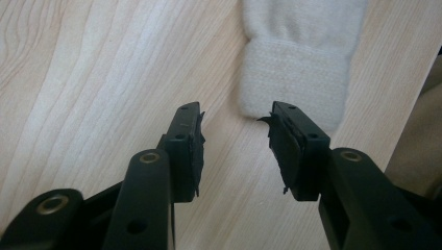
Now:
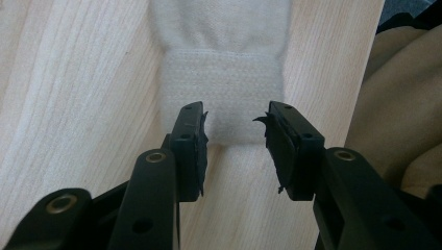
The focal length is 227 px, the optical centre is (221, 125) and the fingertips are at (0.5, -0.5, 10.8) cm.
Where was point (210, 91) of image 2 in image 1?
[285, 76]
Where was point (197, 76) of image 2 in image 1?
[276, 62]
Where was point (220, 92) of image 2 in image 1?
[294, 79]
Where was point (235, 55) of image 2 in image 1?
[311, 50]
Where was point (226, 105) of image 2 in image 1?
[298, 91]
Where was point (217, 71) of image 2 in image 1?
[294, 61]
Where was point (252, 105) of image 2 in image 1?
[320, 95]
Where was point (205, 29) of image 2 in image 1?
[290, 24]
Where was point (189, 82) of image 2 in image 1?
[268, 67]
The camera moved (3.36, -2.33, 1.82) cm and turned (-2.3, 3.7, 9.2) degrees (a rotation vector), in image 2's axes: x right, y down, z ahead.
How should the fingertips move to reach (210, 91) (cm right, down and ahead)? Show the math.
Match in image 1: (285, 76)
Lens distortion: small
Corrected for the turn = (285, 76) rotated by (2.3, -3.7, -9.2) degrees = (261, 59)
Shift in x = 261 - 210 = 51 px
Pixels from centre = 261 - 221 = 40 px
Depth = (focal length × move right - pixels from centre × move ahead) / shift = (227 × 3.36 - 40 × 1.82) / 51 = (762.72 - 72.8) / 51 = 689.92 / 51 = 13.5 cm
Right of the camera = (x - centre x) × depth / focal length = (210 - 221) × 13.5 / 227 = -0.7 cm
Down from the camera = (y - centre y) × depth / focal length = (91 - 125) × 13.5 / 227 = -2.0 cm
Offset = (right, down, depth) - fingertips = (-0.7, -2.0, 13.5) - (0.5, -0.5, 10.8) = (-1.2, -1.5, 2.7) cm
Between the fingers? no
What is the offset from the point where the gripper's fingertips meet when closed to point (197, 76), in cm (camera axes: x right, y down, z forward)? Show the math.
Match in image 1: (276, 62)
Lens distortion: small
Corrected for the turn = (276, 62) rotated by (2.3, -3.7, -9.2) degrees = (250, 46)
Shift in x = 250 - 197 = 53 px
Pixels from centre = 250 - 221 = 29 px
Depth = (focal length × move right - pixels from centre × move ahead) / shift = (227 × 3.36 - 29 × 1.82) / 53 = (762.72 - 52.78) / 53 = 709.94 / 53 = 13.4 cm
Right of the camera = (x - centre x) × depth / focal length = (197 - 221) × 13.4 / 227 = -1.4 cm
Down from the camera = (y - centre y) × depth / focal length = (76 - 125) × 13.4 / 227 = -2.9 cm
Offset = (right, down, depth) - fingertips = (-1.4, -2.9, 13.4) - (0.5, -0.5, 10.8) = (-1.9, -2.4, 2.6) cm
Between the fingers? no
